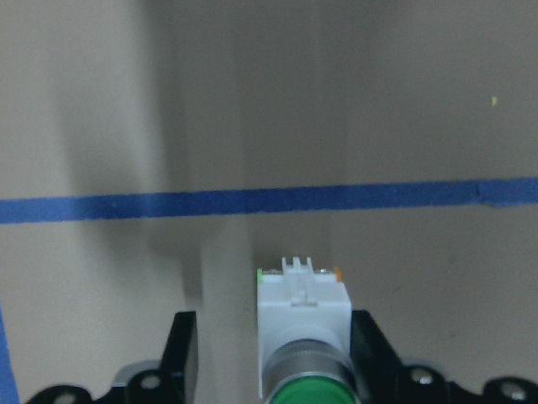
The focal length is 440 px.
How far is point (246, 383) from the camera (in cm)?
18.8
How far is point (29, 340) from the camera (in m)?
0.19
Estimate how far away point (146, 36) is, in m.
0.16
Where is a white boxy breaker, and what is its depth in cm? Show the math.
Pixel: (304, 306)
Edge pixels: (258, 332), (350, 329)
Size in the image = √((350 - 258)² + (332 - 329)²) = 92 px
Actual size ≈ 3.1 cm
Depth = focal length × actual size / size in the image = 440 × 3.1 / 92 = 14.8 cm
